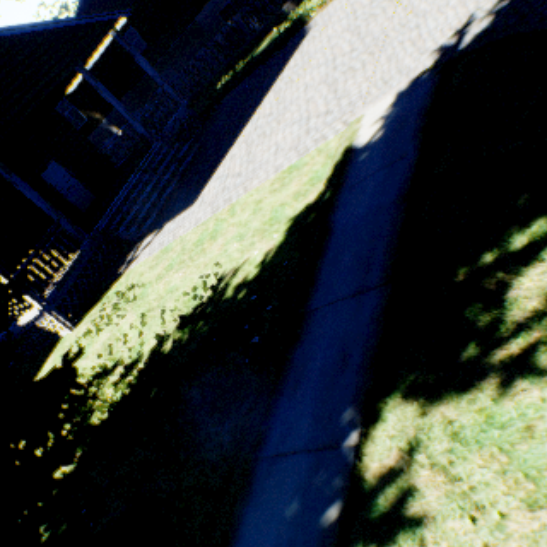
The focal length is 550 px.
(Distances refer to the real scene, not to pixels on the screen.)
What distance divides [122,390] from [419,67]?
6.77 metres

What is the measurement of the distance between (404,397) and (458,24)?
671 centimetres

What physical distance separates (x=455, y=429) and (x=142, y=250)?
37.6 feet

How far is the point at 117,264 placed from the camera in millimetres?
15320

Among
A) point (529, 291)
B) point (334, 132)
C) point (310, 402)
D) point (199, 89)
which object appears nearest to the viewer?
point (529, 291)

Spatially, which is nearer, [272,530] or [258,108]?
[272,530]

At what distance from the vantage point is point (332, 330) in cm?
556

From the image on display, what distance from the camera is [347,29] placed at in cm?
1401

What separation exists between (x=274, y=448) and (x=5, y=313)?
342 cm

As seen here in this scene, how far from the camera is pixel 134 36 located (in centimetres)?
4811

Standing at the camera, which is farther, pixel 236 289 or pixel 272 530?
pixel 236 289

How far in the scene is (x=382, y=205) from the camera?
6.61 m

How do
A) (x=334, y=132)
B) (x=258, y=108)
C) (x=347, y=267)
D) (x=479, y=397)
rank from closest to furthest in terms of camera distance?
1. (x=479, y=397)
2. (x=347, y=267)
3. (x=334, y=132)
4. (x=258, y=108)

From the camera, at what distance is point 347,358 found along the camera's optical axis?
510cm

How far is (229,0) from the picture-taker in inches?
1129

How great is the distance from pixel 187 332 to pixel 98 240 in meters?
8.15

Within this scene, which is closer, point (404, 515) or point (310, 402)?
point (404, 515)

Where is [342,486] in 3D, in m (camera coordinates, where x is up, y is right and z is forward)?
(-1.58, 0.49, 4.10)

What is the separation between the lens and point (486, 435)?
363 centimetres

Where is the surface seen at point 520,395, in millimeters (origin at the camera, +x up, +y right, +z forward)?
(-777, 1517, 3678)

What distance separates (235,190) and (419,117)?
16.3 ft

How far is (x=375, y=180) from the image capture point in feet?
23.5

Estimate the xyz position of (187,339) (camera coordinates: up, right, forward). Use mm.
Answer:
(-1011, -1348, 8217)
